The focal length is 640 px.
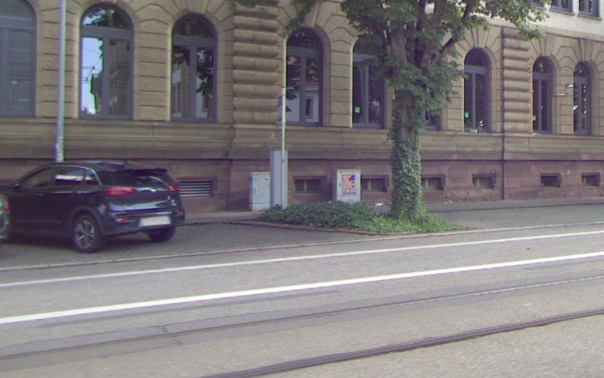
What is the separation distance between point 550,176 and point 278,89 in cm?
1160

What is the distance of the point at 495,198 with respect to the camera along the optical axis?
2174cm

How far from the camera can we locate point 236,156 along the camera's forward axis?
19.0 m

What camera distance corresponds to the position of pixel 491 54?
22.7 metres

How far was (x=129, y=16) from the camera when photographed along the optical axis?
59.6 feet

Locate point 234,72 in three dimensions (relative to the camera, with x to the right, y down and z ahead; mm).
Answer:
(-1855, -3228, 18963)

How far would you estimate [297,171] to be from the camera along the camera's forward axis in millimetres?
19799

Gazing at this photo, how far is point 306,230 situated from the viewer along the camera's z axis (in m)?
14.3

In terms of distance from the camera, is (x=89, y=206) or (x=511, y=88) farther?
(x=511, y=88)

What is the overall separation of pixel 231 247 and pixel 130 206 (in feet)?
6.20

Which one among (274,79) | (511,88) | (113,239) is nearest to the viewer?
(113,239)

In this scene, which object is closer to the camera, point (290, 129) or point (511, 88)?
point (290, 129)

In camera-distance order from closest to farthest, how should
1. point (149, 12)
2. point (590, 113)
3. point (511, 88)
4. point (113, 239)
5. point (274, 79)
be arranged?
point (113, 239) → point (149, 12) → point (274, 79) → point (511, 88) → point (590, 113)

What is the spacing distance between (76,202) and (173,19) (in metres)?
7.97

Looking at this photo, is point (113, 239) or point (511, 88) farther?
point (511, 88)

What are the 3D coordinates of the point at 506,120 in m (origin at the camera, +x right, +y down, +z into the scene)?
(7.54, -2.43, 22.94)

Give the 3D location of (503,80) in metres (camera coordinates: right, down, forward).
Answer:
(7.40, -3.85, 22.76)

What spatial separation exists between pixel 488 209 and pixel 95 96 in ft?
39.5

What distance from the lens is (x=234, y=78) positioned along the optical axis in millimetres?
19028

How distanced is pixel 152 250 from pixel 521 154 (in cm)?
1539

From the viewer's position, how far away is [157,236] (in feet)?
44.0

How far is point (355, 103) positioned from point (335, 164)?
4.30 meters

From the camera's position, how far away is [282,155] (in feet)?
55.9
